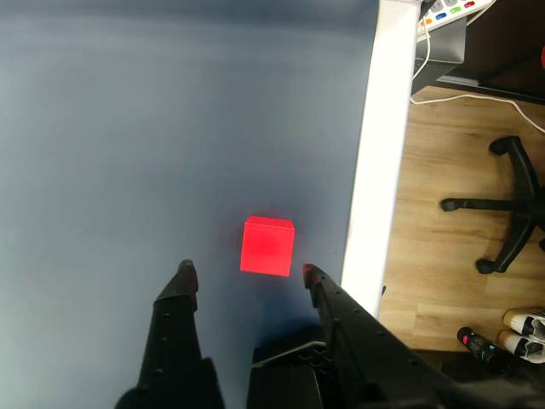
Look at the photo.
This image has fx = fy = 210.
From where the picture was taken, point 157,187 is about 0.211 meters away.
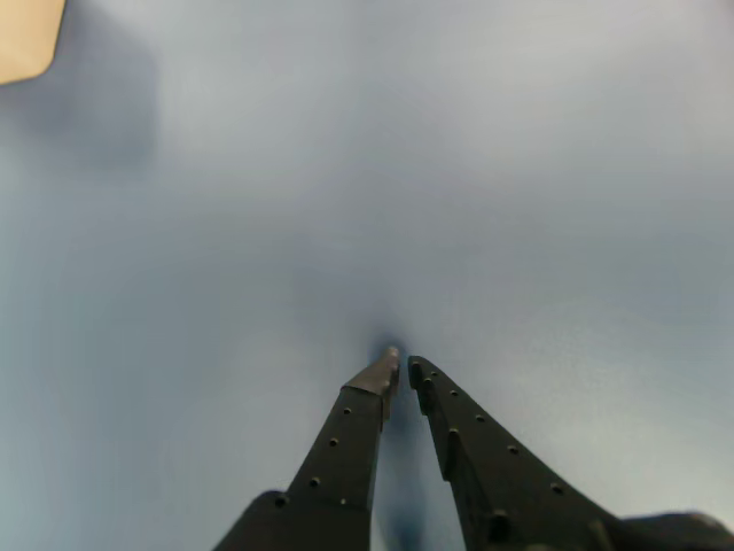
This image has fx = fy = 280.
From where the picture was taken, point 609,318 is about 0.110 meters away.
